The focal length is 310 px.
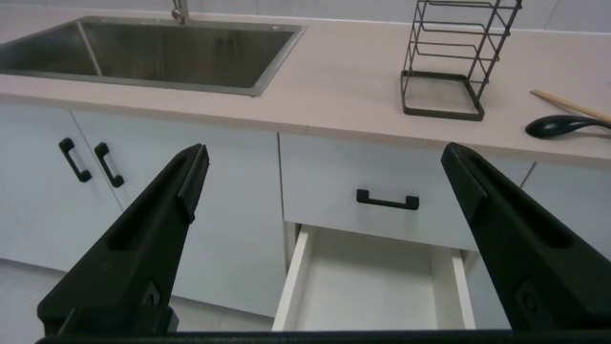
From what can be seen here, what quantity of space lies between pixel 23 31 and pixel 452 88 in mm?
1105

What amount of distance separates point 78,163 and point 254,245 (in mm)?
397

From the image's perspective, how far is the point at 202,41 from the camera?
87.4cm

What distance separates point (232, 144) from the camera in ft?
1.73

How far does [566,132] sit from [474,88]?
17.1cm

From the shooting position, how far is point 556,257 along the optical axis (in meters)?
0.08

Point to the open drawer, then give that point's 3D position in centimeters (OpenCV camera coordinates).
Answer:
(372,287), at (15.8, 24.5, 71.0)

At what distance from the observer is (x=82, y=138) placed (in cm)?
59.9

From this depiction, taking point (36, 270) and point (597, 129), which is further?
point (36, 270)

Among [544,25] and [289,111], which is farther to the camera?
[544,25]

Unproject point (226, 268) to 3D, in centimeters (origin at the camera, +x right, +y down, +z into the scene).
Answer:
(-18.7, 22.0, 77.4)

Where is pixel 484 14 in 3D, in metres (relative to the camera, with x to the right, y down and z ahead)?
(0.497, -0.447, 0.852)

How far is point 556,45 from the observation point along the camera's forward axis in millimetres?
772

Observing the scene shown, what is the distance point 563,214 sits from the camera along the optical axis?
0.49 meters

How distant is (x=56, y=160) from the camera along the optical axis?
65.4 cm

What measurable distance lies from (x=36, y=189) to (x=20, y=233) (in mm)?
266

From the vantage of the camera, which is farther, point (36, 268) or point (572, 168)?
point (36, 268)

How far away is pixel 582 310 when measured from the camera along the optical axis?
6.6cm
